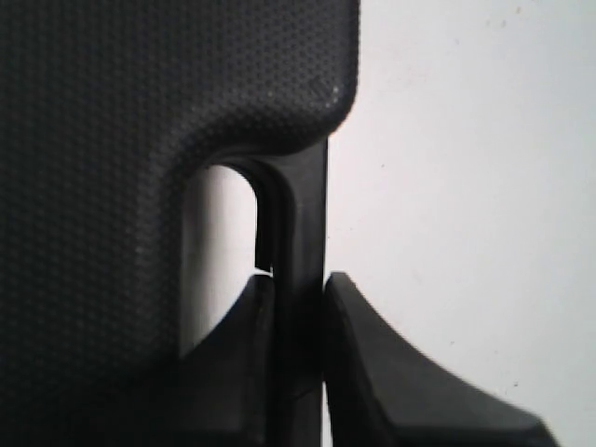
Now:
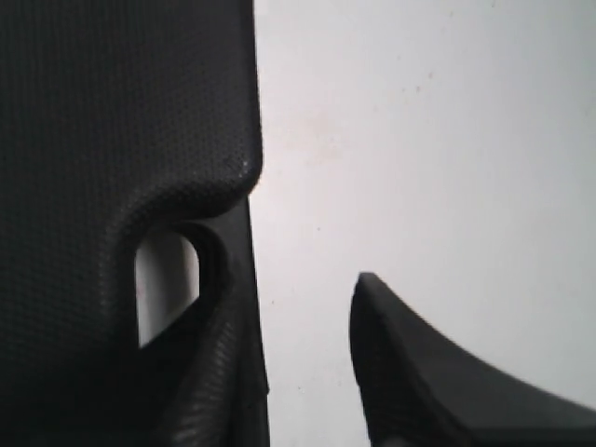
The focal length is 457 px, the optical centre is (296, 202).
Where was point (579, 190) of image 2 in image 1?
out of view
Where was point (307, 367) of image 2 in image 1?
hidden
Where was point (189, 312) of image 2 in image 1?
on the gripper
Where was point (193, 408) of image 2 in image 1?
on the gripper
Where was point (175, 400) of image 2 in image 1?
on the gripper
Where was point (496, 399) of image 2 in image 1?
on the gripper
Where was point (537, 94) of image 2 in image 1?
out of view
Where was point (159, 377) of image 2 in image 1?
on the gripper
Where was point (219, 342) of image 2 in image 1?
on the gripper
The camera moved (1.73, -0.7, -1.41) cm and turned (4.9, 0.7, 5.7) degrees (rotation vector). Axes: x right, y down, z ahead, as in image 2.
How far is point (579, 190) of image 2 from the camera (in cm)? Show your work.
Same point in image 1: out of view, so can't triangulate
Depth ~ 31.6 cm
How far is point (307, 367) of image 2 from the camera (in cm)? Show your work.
Same point in image 1: hidden, so can't triangulate
Depth ~ 20.3 cm
